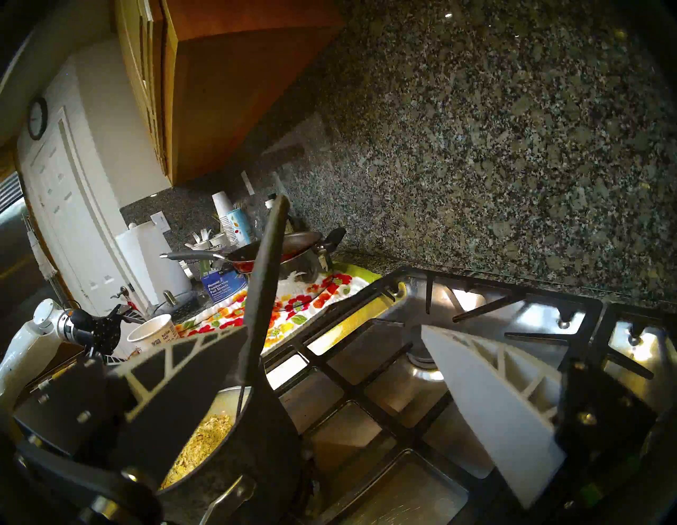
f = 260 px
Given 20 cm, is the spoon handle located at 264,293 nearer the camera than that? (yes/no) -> Yes.
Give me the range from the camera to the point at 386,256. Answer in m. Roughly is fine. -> 0.60
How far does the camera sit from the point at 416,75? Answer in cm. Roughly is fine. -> 34
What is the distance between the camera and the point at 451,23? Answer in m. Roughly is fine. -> 0.26
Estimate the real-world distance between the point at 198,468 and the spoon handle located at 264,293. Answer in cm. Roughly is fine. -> 10
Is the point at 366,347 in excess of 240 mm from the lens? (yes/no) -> Yes.
